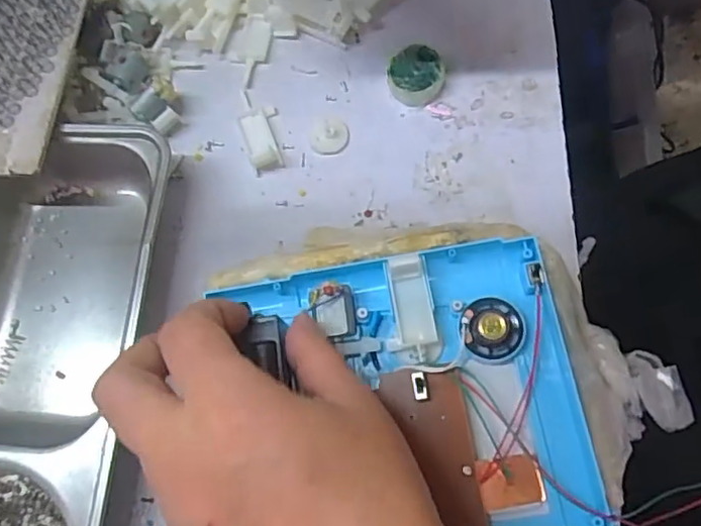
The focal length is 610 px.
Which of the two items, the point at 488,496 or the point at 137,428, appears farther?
the point at 488,496

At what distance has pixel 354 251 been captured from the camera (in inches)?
11.76

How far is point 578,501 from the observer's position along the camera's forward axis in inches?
10.20

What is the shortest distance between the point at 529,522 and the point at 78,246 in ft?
0.908

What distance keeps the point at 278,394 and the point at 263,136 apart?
0.662 ft

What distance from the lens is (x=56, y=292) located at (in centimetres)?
34.7

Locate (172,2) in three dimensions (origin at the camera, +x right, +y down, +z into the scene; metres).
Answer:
(-0.111, -0.162, 0.374)

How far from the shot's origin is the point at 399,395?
0.913 ft

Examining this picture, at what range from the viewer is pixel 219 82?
379 millimetres

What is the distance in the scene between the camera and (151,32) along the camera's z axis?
0.379m

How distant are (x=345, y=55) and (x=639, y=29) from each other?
48.1 cm

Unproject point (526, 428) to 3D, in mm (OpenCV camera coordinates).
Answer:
(78, 73, 276)

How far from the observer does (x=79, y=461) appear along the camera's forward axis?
286mm

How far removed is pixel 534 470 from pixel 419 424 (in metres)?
0.053

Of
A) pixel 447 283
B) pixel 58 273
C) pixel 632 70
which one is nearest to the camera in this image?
pixel 447 283

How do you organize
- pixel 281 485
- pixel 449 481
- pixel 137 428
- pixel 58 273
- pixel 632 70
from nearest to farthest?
pixel 281 485 → pixel 137 428 → pixel 449 481 → pixel 58 273 → pixel 632 70

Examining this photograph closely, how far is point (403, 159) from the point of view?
0.356 metres

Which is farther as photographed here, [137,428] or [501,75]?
[501,75]

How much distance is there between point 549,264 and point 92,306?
245 mm

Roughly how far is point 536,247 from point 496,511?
11.8cm

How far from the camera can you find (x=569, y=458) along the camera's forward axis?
0.268 metres

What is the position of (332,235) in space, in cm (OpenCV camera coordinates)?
(-0.9, -1.4, 30.6)

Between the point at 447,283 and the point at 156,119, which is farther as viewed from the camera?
the point at 156,119
